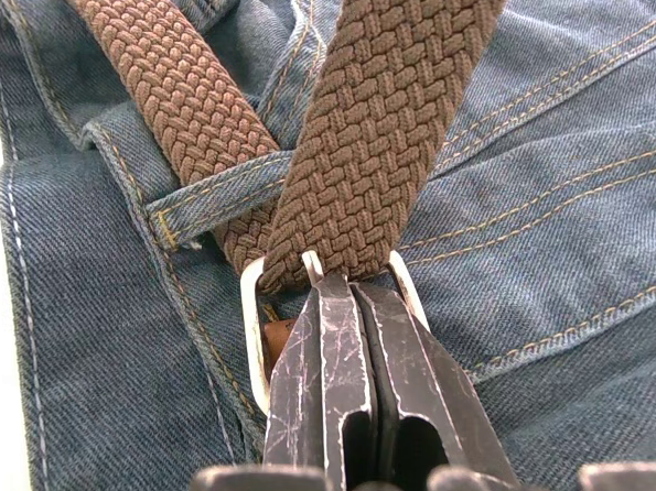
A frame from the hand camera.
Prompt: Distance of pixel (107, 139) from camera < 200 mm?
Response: yes

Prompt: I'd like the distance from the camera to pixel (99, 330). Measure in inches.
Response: 4.3 in

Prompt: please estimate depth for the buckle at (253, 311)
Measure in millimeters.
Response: 95 mm

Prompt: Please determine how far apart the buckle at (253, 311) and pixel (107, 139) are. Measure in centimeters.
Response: 6.8 cm

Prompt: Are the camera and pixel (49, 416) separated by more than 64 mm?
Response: yes

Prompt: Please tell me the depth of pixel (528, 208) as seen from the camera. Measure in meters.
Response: 0.123 m

